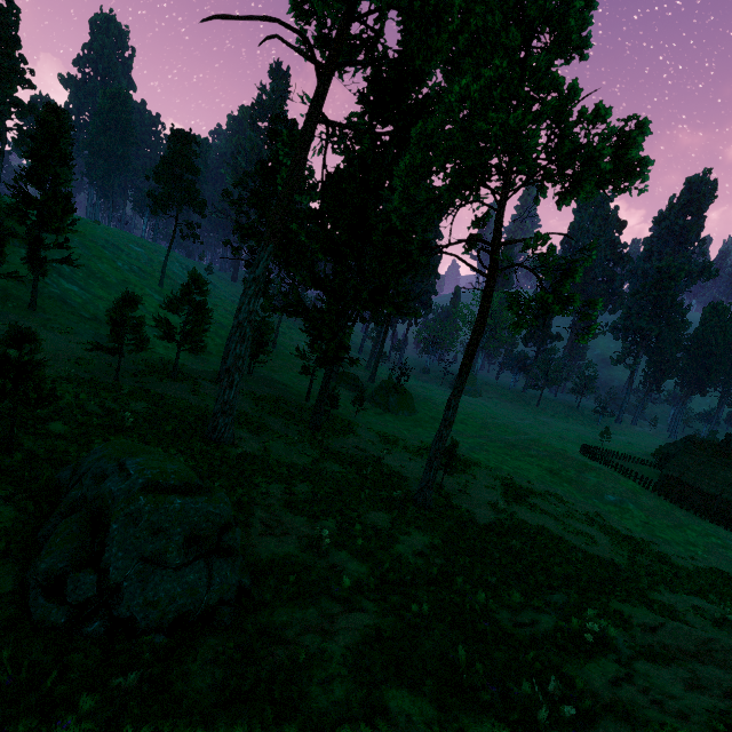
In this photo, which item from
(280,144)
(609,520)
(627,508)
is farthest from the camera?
(627,508)

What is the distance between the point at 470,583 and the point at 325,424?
22.6 m

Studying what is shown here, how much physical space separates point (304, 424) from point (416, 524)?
651 inches

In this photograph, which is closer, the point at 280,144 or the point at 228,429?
the point at 228,429

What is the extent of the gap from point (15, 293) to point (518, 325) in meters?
41.7

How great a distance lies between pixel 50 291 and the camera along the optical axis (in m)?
36.3

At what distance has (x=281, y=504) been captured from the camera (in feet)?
45.9

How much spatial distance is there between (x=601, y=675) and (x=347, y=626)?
19.2 ft

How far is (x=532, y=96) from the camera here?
15109 mm

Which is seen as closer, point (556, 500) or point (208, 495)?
point (208, 495)

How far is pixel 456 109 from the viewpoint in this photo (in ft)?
42.4

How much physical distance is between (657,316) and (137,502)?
97.9 meters

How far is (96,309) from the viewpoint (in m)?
39.9

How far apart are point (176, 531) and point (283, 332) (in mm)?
73847

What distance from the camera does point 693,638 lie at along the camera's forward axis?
12.1 m

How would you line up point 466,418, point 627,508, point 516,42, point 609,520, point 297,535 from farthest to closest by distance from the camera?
1. point 466,418
2. point 627,508
3. point 609,520
4. point 516,42
5. point 297,535

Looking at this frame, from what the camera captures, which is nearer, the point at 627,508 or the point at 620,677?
the point at 620,677

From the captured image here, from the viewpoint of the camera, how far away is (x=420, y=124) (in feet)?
49.1

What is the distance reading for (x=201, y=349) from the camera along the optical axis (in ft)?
101

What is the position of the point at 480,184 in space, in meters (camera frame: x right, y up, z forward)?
(5.41, 8.53, 17.22)

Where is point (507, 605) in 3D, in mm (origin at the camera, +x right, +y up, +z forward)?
(4122, -6992, 10680)

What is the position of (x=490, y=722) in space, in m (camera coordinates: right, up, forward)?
(1.99, -5.71, 5.87)

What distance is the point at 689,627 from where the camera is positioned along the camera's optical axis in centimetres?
1298
